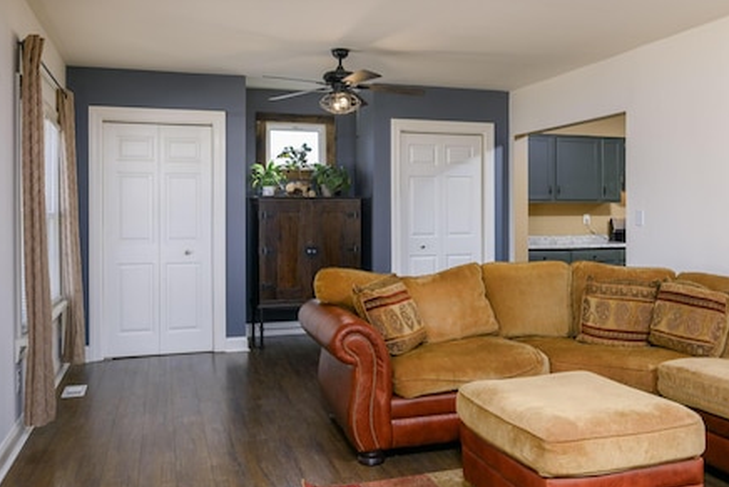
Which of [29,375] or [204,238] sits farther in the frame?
[204,238]

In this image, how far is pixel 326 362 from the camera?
3.96m

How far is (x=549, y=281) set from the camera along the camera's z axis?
4.36 m

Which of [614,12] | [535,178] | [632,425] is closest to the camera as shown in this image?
[632,425]

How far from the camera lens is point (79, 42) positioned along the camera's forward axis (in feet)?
16.2

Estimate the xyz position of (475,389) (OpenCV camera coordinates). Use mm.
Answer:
(471, 613, 2819)

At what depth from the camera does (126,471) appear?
132 inches

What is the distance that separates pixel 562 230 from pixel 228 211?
3.89m

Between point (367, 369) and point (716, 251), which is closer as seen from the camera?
point (367, 369)

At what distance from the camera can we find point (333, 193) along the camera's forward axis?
667 cm

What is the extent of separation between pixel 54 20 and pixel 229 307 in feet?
9.30

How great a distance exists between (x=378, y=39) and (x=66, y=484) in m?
3.36

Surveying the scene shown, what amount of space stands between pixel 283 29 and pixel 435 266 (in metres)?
3.06

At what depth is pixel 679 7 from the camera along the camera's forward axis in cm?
393

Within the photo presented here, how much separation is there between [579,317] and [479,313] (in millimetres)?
709

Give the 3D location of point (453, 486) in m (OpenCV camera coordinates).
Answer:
(0.41, 1.11, 3.07)

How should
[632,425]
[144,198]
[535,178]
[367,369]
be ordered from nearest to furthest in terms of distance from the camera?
[632,425] → [367,369] → [144,198] → [535,178]

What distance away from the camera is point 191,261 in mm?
6103

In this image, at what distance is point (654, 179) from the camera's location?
15.8 feet

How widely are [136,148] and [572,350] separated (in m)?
4.12

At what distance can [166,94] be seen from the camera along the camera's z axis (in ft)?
19.5

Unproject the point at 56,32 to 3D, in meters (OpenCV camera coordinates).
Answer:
(-2.12, -1.45, 4.65)

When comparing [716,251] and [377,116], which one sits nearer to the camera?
[716,251]
